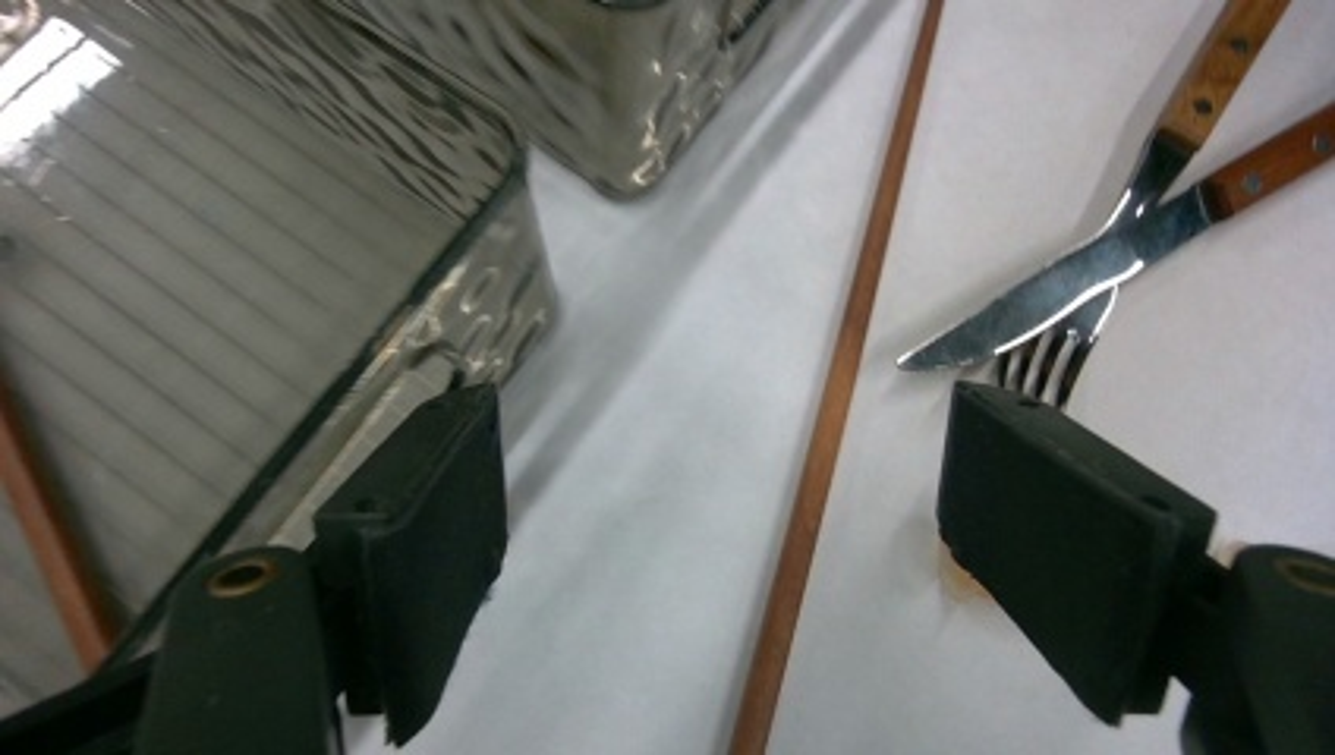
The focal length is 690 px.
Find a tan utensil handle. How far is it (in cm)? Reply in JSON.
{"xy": [1220, 77], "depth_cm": 19.7}
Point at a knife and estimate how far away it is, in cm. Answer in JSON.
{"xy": [1100, 265], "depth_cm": 18.7}
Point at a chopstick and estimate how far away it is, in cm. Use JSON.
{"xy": [754, 725], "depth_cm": 16.4}
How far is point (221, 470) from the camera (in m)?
0.168
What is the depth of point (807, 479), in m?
0.177
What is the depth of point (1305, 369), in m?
0.191
